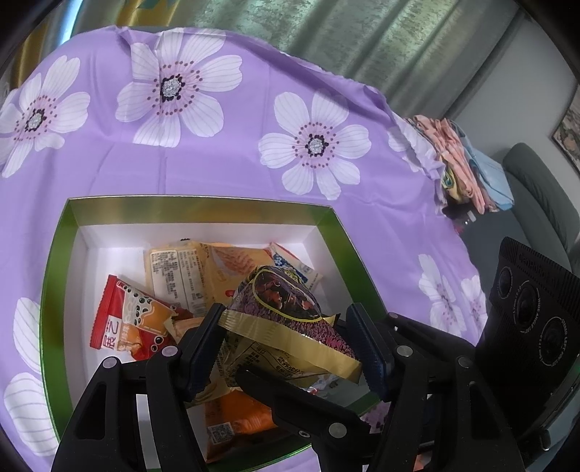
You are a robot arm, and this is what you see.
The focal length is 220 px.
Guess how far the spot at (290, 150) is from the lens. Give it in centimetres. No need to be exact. about 39 centimetres
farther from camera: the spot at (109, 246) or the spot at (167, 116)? the spot at (167, 116)
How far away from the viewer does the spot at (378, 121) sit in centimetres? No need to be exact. about 41 centimetres
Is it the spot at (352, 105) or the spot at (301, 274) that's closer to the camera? the spot at (301, 274)
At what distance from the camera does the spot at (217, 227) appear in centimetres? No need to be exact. about 21 centimetres
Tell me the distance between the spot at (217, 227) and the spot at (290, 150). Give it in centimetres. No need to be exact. about 26 centimetres
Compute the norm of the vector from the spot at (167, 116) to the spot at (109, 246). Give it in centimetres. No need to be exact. about 25 centimetres
